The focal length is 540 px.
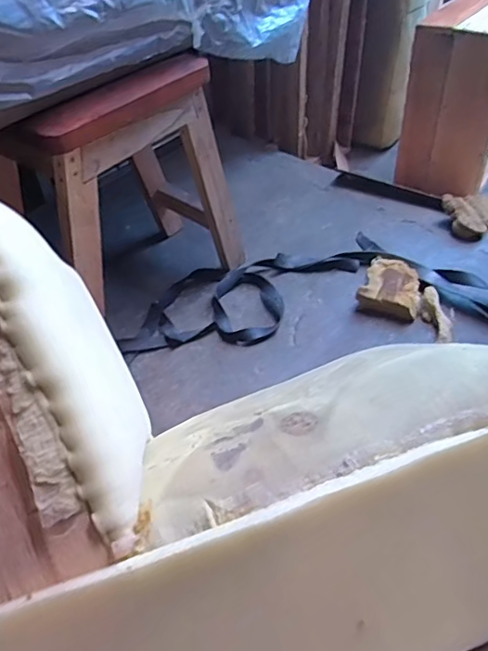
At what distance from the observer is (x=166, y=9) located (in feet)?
2.411

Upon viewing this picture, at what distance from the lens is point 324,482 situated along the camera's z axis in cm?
39.7

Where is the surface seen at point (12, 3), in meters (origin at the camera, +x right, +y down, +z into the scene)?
(-0.268, -0.372, 0.590)

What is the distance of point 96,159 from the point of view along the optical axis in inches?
30.07

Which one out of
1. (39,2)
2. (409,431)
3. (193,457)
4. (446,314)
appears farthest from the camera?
(446,314)

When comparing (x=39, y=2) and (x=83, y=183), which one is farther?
(x=83, y=183)

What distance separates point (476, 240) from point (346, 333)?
430 mm

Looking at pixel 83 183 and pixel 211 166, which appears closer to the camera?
pixel 83 183

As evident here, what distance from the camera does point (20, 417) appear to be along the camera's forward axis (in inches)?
14.68

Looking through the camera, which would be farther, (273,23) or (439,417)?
(273,23)

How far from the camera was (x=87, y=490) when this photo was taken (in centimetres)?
37.9

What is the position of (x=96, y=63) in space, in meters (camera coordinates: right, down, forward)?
(-0.203, -0.359, 0.706)

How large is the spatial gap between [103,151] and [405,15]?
1.170 m

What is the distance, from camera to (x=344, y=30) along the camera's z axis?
4.637 feet

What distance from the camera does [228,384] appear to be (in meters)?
0.992

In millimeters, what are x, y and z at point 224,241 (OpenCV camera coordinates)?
(-40, -178, 1120)

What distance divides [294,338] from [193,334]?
0.651 feet

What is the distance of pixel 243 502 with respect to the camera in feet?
1.294

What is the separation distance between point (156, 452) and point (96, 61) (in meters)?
0.523

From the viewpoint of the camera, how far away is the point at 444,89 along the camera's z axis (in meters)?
1.337

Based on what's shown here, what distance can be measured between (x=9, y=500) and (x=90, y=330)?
335 millimetres

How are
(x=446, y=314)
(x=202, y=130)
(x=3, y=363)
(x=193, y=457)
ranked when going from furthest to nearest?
(x=446, y=314) → (x=202, y=130) → (x=193, y=457) → (x=3, y=363)

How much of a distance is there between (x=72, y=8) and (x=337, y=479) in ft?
2.050
